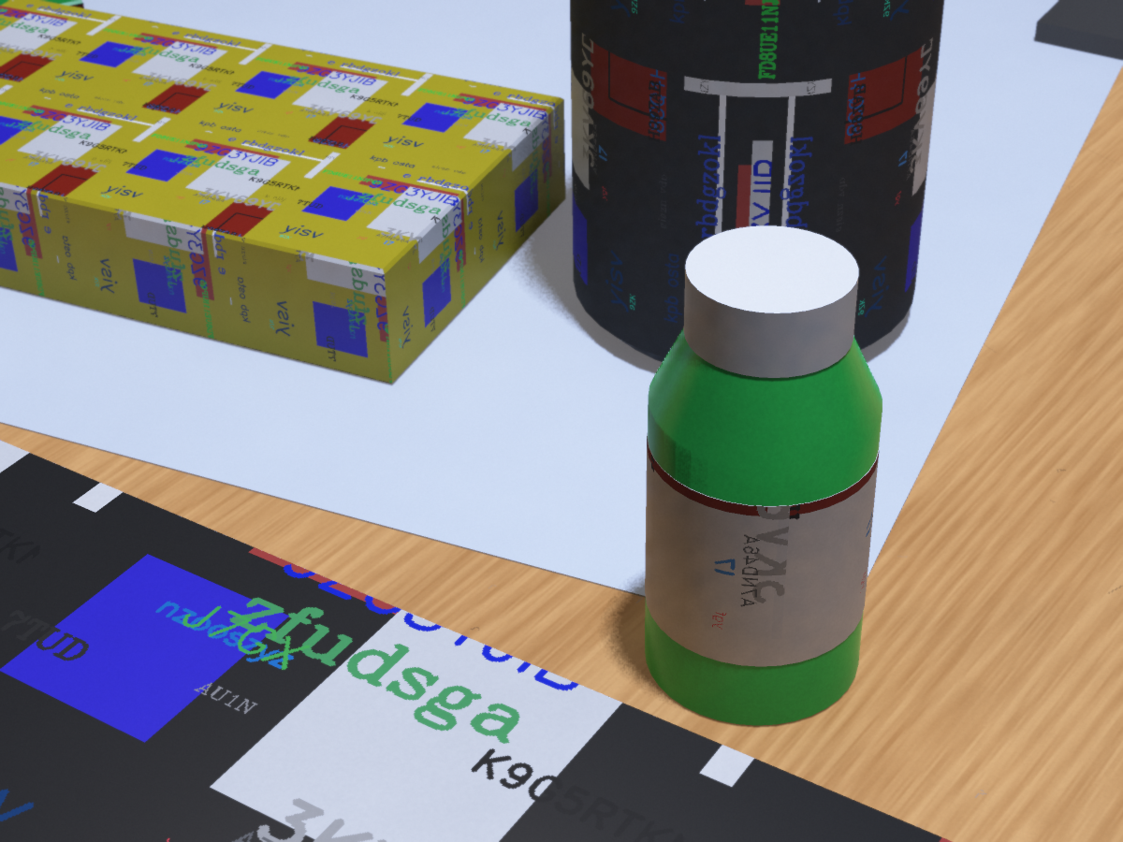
Tell me: pixel <759, 131> or the bottle at <761, 481>, which is nearer the camera? Answer: Should be the bottle at <761, 481>.
Is it the case that pixel <428, 199> lies farther from the camera than pixel <725, 784>? Answer: Yes
Who's closer to the camera, pixel <211, 212> or pixel <592, 602>? Answer: pixel <592, 602>
Quick one: depth of pixel <619, 344>? Answer: Its depth is about 19.3 inches.
Where along the depth axis is pixel <873, 840>, counting from the camera? Answer: 11.2 inches.
